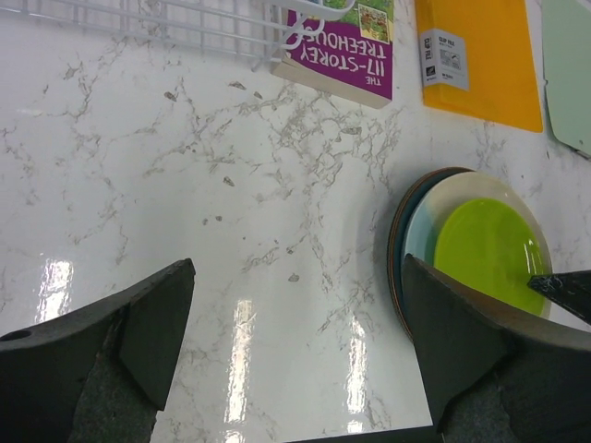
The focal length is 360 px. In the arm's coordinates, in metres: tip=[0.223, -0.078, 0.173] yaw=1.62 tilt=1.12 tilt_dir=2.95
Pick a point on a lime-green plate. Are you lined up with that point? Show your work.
Lime-green plate: pixel (487, 248)
Spot straight below the gripper: (209, 280)
Gap right in the picture ≈ 0.278 m
Gap up in the picture ≈ 0.032 m
Picture right, in the arm's axes = (cos(yaw), sin(yaw)) = (cos(1.62), sin(1.62)) = (-0.049, 0.999)
Picture up, in the arm's axes = (-sin(yaw), cos(yaw)) = (-0.999, -0.049)
Move = gap right × picture right + gap up × picture up = 0.278 × (-0.049, 0.999) + 0.032 × (-0.999, -0.049) = (-0.046, 0.276) m
Goal = tip + move = (0.223, -0.078) + (-0.046, 0.276) = (0.177, 0.198) m
Length of the move = √((-0.046)² + 0.276²) = 0.280 m
Lined up (within 0.02 m)? 0.280 ≥ 0.02, so no
